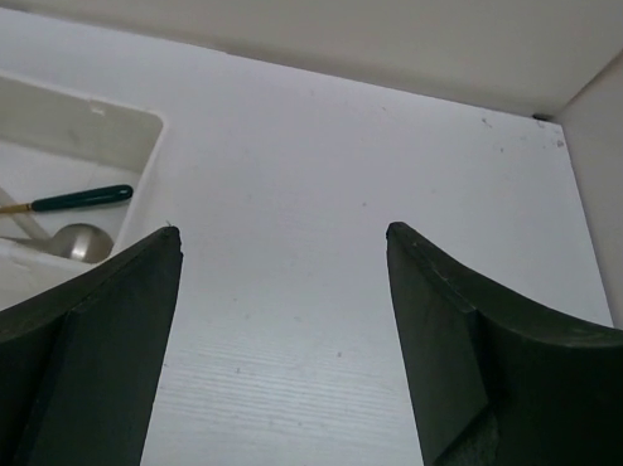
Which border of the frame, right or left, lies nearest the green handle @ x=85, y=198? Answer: left
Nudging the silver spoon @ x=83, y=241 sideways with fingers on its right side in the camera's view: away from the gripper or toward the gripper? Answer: away from the gripper
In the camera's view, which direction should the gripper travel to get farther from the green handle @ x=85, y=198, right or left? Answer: right
